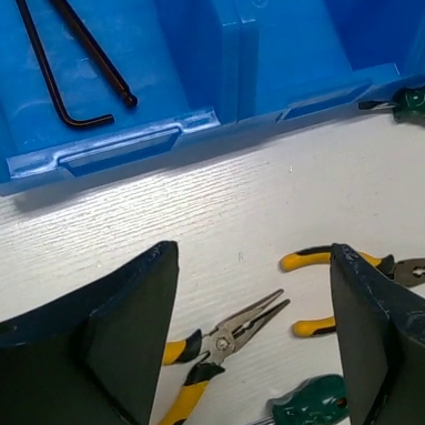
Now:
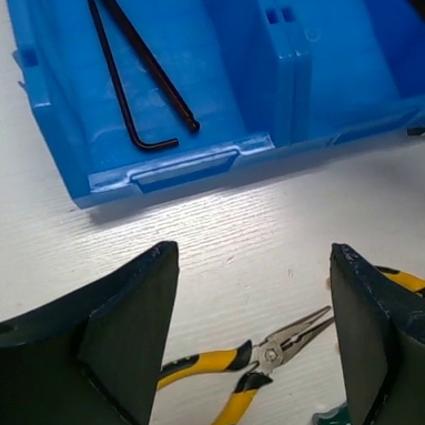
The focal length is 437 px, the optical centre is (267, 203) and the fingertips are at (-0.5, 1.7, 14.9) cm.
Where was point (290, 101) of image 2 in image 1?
[235, 74]
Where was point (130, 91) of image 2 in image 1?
[55, 61]
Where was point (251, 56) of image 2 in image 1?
[191, 22]
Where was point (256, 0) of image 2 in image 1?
out of view
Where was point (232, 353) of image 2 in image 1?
[181, 344]
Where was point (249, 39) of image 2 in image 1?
[189, 3]
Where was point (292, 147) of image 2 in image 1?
[239, 123]
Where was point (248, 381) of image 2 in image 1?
[198, 372]
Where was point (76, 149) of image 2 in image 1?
out of view
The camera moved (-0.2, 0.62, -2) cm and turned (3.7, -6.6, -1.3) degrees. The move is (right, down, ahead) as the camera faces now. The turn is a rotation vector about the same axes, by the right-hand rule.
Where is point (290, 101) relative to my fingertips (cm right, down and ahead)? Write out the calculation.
Same point in image 1: (235, 74)
Lens distortion: small
Corrected for the turn = (235, 74) rotated by (-3.7, 6.6, 1.3) degrees = (288, 104)
Shift in y = 104 - 101 = 3 px, too small to triangulate
Depth: about 28.5 cm
Right of the camera = (x - centre x) * depth / focal length = (290 - 267) * 28.5 / 437 = 1.5 cm
Down from the camera = (y - centre y) * depth / focal length = (101 - 203) * 28.5 / 437 = -6.7 cm
From the fingertips = (right, down, depth) - fingertips = (1.5, -6.7, 28.5) - (-0.5, 1.7, 14.9) = (2.0, -8.4, 13.6) cm
Would closing now pinch that exact spot? no
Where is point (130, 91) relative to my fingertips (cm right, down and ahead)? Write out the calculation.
Same point in image 1: (55, 61)
Lens distortion: too large to triangulate
Depth: about 35.2 cm
Right of the camera: about -11.2 cm
Down from the camera: about -9.1 cm
From the fingertips = (right, down, depth) - fingertips = (-11.2, -9.1, 35.2) - (-0.5, 1.7, 14.9) = (-10.7, -10.8, 20.3) cm
Would closing now pinch that exact spot? no
